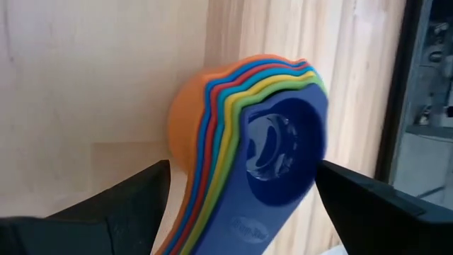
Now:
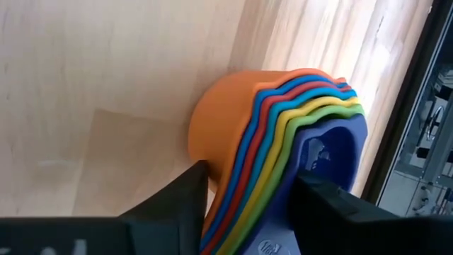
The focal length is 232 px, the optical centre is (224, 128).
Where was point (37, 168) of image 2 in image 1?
[52, 202]
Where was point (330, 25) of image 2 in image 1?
[300, 16]
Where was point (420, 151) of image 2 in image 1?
[449, 110]
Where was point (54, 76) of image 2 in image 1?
[50, 124]
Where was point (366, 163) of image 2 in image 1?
[373, 139]
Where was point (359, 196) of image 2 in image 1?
[373, 172]
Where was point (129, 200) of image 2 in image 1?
hidden
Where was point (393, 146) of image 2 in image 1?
[398, 116]
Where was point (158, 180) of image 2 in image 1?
hidden
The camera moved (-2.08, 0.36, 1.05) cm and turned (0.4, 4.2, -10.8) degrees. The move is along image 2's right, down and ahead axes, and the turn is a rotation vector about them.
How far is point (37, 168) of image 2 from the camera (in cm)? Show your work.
In image 1: (52, 202)
Lens distortion: small
With the camera's turn undone = (52, 202) rotated by (-0.4, -4.2, 10.8) degrees = (12, 171)
Disparity in x = 12 - 37 = -25 px
Pixels from centre = 12 - 224 = -212 px
Depth = (focal length · move right - pixels from centre · move ahead) / disparity = (232 · (-2.08) - (-212) · 1.05) / (-25) = (-482.56 - (-222.6)) / (-25) = -259.96 / (-25) = 10.4 cm
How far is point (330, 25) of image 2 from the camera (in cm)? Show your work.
In image 1: (300, 16)
Lens distortion: small
With the camera's turn undone = (300, 16) rotated by (-0.4, -4.2, 10.8) degrees = (300, 35)
Disparity in x = 300 - 330 = -30 px
Pixels from centre = 300 - 224 = 76 px
Depth = (focal length · move right - pixels from centre · move ahead) / disparity = (232 · (-2.08) - 76 · 1.05) / (-30) = (-482.56 - 79.8) / (-30) = -562.36 / (-30) = 18.7 cm
